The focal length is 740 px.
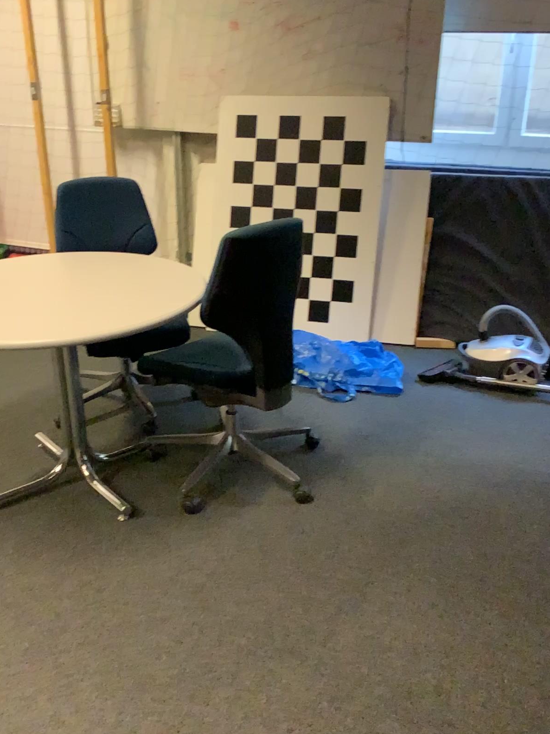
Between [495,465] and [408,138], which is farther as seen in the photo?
[408,138]

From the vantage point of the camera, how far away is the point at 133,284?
2504mm

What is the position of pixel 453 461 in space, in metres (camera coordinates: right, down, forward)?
(0.69, 0.36, 2.87)

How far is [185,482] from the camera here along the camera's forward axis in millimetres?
2689

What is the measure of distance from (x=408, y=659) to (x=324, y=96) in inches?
114

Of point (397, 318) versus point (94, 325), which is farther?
point (397, 318)

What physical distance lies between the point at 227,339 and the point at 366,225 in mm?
1554

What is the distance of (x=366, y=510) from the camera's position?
2.56 metres

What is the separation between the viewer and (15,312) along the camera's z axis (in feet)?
7.29

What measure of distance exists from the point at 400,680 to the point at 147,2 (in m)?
3.66

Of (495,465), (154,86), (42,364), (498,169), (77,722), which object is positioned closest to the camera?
(77,722)

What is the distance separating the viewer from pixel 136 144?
4379mm

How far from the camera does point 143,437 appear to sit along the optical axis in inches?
116

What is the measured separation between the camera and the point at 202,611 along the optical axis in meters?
2.09

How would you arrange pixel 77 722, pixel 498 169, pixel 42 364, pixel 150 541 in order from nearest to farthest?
pixel 77 722 → pixel 150 541 → pixel 42 364 → pixel 498 169

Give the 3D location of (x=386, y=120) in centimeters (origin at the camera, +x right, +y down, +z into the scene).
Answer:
(57, -126, 375)

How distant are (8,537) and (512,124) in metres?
3.42

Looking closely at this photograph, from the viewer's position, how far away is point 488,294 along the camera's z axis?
393 centimetres

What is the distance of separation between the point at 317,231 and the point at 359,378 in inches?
36.4

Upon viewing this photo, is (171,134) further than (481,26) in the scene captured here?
Yes

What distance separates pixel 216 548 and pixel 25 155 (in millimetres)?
3456

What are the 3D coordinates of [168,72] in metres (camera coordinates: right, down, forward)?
(-0.60, -1.66, 4.12)

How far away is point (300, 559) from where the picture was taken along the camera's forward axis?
2.32m
